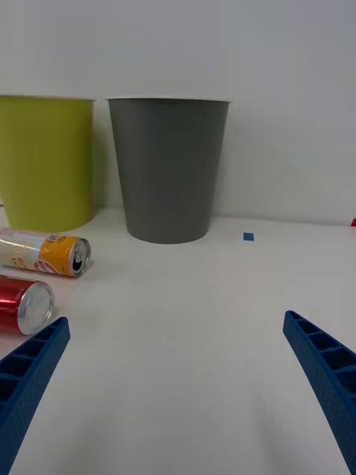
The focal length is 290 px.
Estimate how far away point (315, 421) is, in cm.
21.6
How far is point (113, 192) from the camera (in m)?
0.668
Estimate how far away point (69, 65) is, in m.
0.574
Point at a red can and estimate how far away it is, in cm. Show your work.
Pixel: (20, 306)
Edge pixels: (27, 280), (27, 334)
Size in pixels = 334 - 280 = 54 px
Physical size ≈ 5.2 cm
Depth = focal length · physical size / size in pixels = 290 · 5.2 / 54 = 27.9 cm
